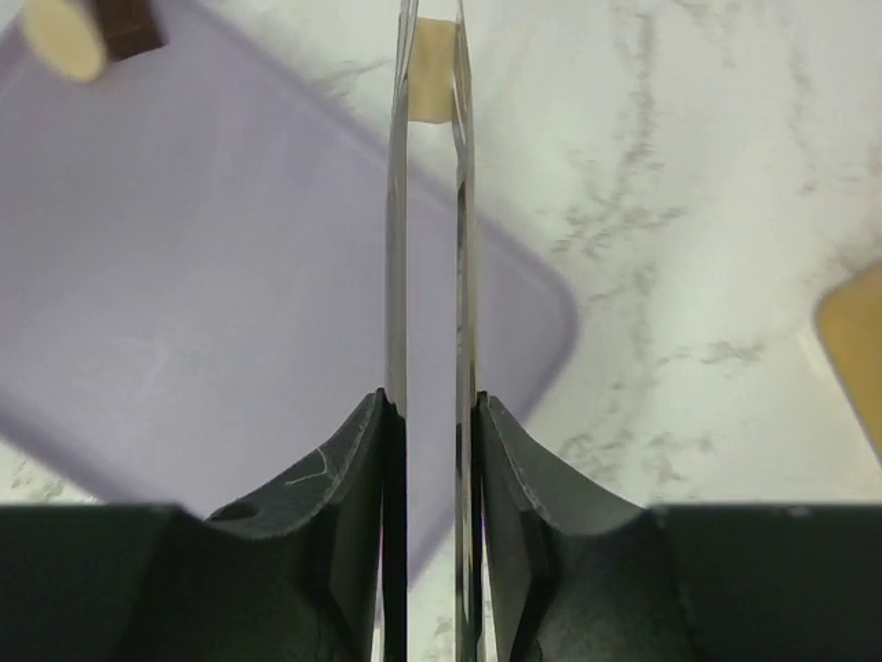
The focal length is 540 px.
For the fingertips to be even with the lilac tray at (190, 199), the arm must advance 14.1 centimeters.
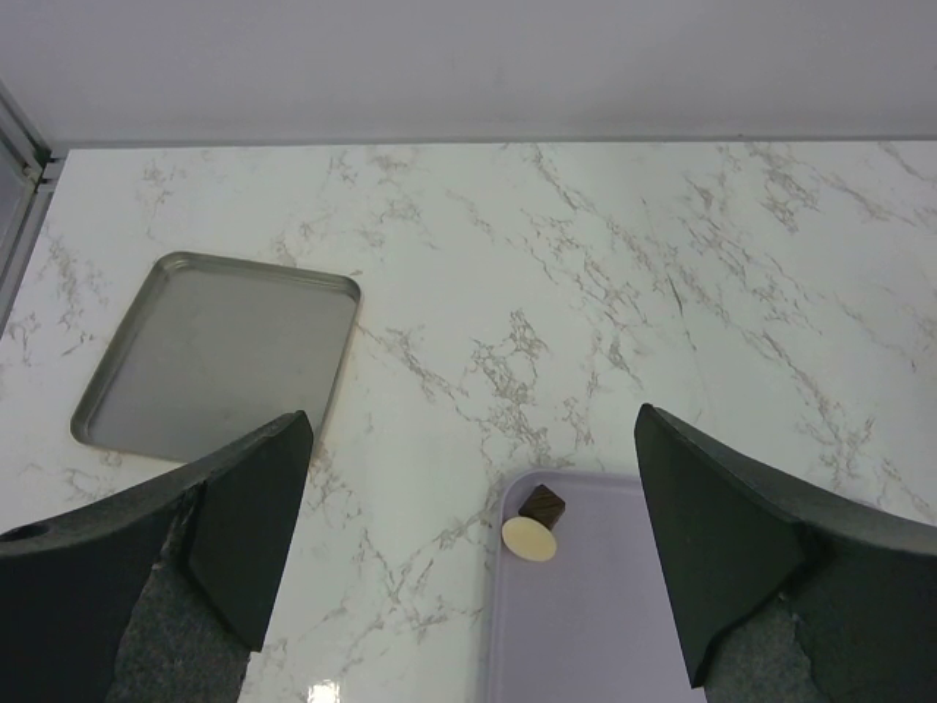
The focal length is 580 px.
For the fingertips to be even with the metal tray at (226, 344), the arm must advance 23.0 centimeters.
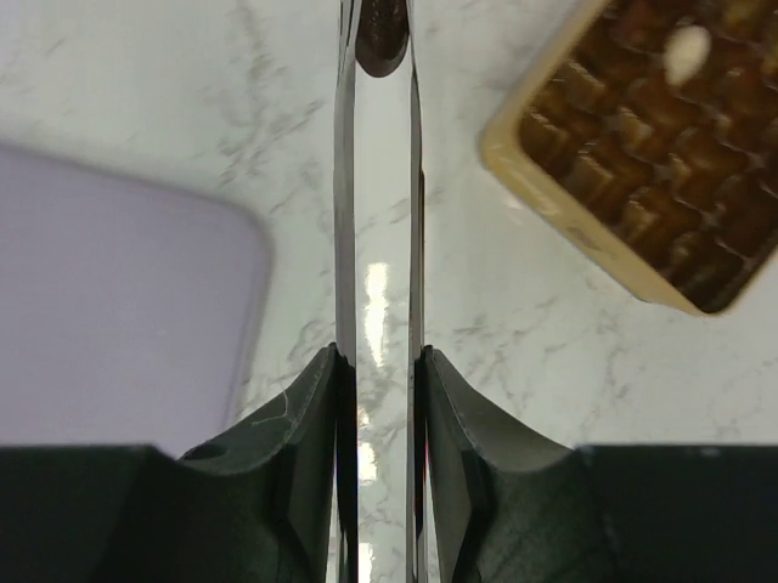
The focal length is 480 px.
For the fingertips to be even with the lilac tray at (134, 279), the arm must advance 11.4 centimeters.
